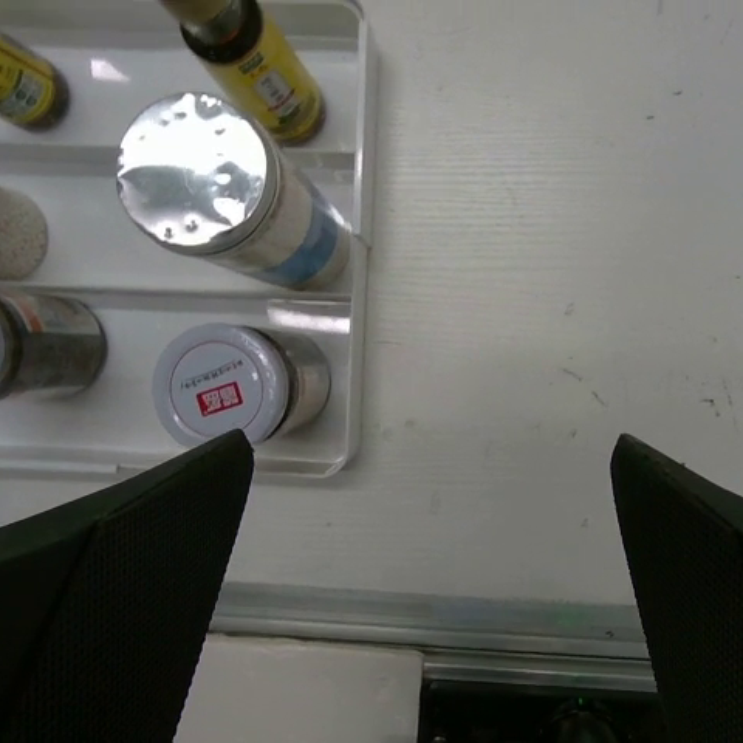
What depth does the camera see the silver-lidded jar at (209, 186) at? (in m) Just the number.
0.219
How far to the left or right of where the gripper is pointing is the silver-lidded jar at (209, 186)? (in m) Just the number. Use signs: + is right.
-0.084
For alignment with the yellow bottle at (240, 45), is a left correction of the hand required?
yes
